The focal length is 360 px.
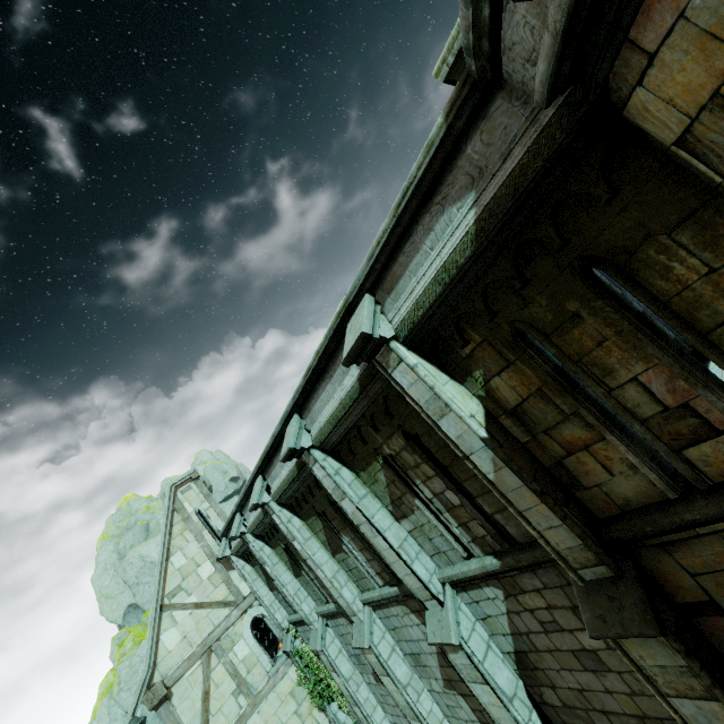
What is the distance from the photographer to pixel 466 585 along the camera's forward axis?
663 centimetres

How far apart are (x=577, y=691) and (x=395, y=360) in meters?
5.99

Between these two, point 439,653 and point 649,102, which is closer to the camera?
point 649,102

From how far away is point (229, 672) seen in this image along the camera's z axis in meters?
13.8

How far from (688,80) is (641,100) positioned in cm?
39

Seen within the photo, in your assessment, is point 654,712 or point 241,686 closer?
point 654,712

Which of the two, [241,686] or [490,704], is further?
[241,686]

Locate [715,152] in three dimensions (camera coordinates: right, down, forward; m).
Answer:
(2.48, -1.47, 2.54)

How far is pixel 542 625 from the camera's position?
5699 millimetres

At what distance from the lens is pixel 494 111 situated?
3.43m

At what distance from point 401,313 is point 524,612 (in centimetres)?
526

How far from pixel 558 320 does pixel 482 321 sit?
84 cm

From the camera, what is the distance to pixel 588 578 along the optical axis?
449cm

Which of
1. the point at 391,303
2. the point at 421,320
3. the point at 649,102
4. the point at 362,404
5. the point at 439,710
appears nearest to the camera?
the point at 649,102

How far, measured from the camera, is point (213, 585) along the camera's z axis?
49.8ft

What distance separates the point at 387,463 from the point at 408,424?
1.30 metres

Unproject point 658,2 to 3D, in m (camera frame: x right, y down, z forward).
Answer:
(1.69, -2.05, 2.06)

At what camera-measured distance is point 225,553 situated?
15.3 metres

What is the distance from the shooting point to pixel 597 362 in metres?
3.85

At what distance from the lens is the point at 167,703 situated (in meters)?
12.6

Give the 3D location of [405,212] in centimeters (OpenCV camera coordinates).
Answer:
(52, -178, 429)

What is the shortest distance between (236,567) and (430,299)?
51.2 feet

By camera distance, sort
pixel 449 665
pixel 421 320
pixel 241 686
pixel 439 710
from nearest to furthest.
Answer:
pixel 421 320 → pixel 449 665 → pixel 439 710 → pixel 241 686
